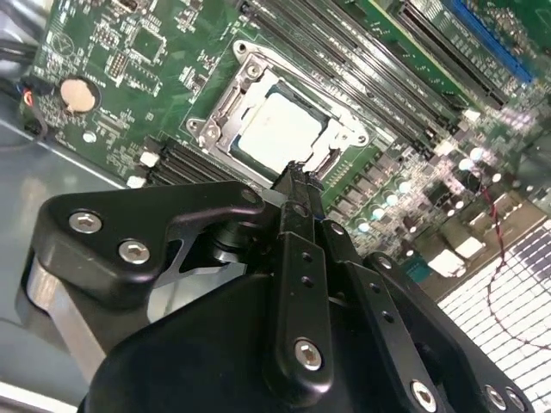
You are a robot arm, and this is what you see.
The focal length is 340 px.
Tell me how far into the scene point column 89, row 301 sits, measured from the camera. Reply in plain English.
The picture puts point column 89, row 301 at a depth of 6.7 cm.

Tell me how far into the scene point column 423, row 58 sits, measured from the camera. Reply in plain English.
The picture puts point column 423, row 58 at a depth of 17.4 cm.

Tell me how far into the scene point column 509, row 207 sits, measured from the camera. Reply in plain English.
The picture puts point column 509, row 207 at a depth of 23.2 cm.

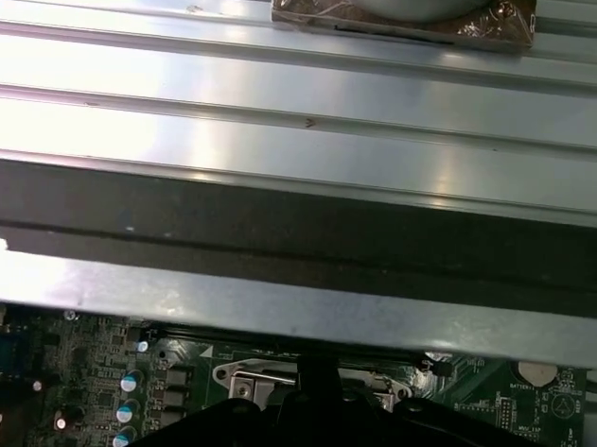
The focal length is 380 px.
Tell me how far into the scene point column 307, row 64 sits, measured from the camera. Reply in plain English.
The picture puts point column 307, row 64 at a depth of 23.6 cm.

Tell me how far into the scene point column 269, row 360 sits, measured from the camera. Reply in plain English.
The picture puts point column 269, row 360 at a depth of 19.1 cm.

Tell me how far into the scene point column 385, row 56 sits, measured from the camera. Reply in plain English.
The picture puts point column 385, row 56 at a depth of 23.4 cm.

